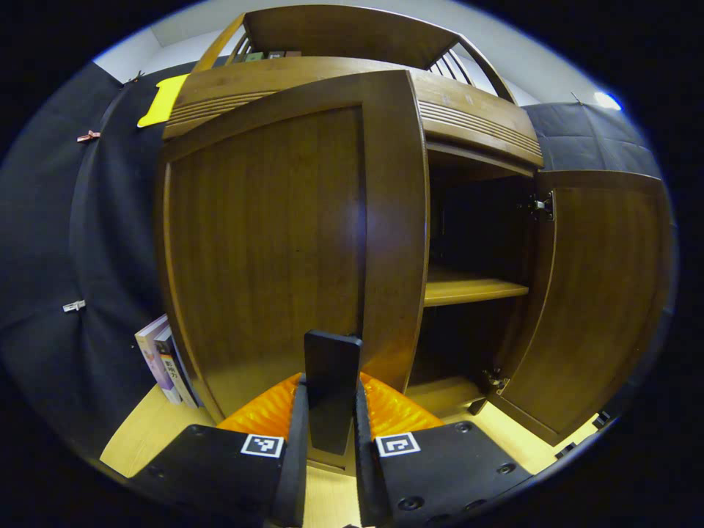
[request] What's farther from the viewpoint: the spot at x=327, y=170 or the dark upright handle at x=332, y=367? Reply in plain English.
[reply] The spot at x=327, y=170 lies farther out.
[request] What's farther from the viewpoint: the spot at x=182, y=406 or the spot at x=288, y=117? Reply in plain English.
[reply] The spot at x=182, y=406 lies farther out.
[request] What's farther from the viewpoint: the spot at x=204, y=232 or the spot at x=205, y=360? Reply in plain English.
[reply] The spot at x=205, y=360 lies farther out.
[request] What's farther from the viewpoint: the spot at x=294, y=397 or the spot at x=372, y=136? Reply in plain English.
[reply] The spot at x=372, y=136 lies farther out.
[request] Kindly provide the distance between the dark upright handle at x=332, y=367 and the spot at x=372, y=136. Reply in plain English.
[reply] They're about 152 mm apart.
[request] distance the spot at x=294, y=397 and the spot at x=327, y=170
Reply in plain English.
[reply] 157 mm
